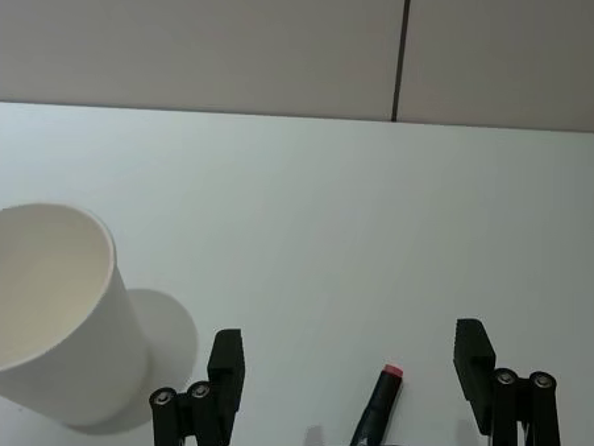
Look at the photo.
Query: How far does the camera sit from the pen holder at pixel (32,312)? A rough figure will do.
Result: 30 cm.
Query: Find the depth of the surface at (299,45). A rough figure will do.
Result: 41 cm.
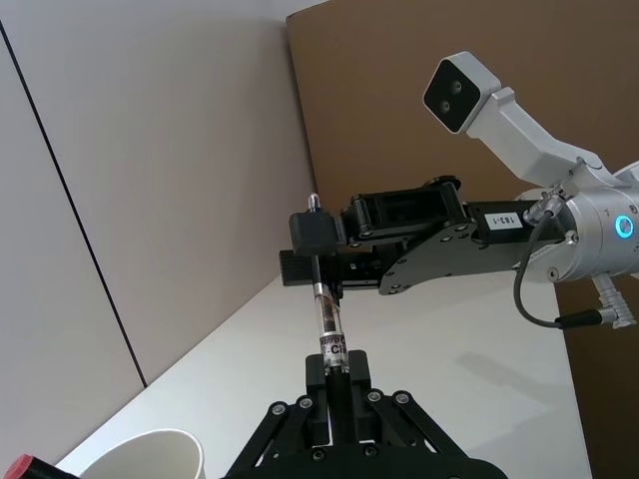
Query: How far does the camera sit from the surface at (416,104)? A rough figure will do.
Result: 77 cm.
Query: Find the depth of the pen at pixel (328,319). A rough figure will do.
Result: 17 cm.
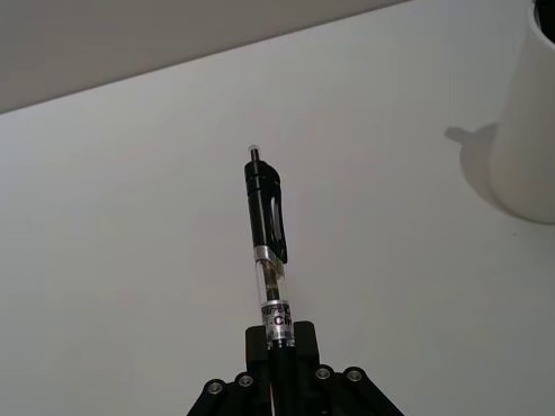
Query: How far does the camera sit from the pen at pixel (268,241)? A rough figure will do.
Result: 18 cm.
Query: Find the depth of the surface at (368,397). A rough figure will do.
Result: 14 cm.
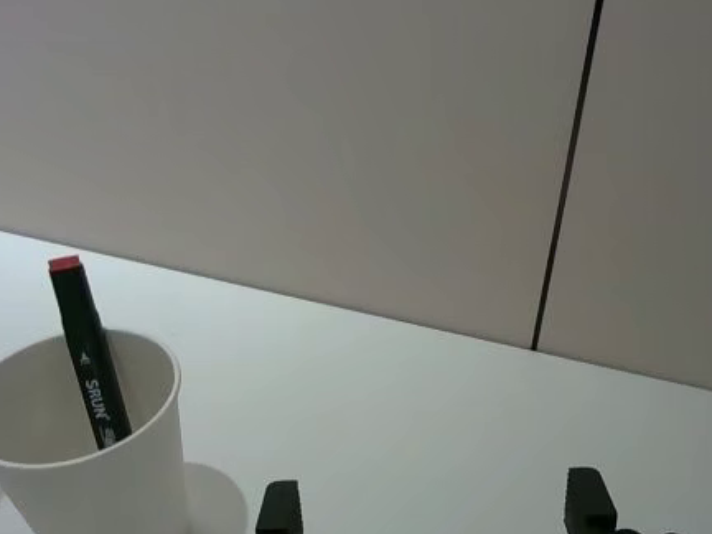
Query: How far does the camera sit from the cup at pixel (78,477)? A rough figure will do.
Result: 26 cm.
Query: Find the depth of the surface at (208,116). A rough figure will do.
Result: 49 cm.
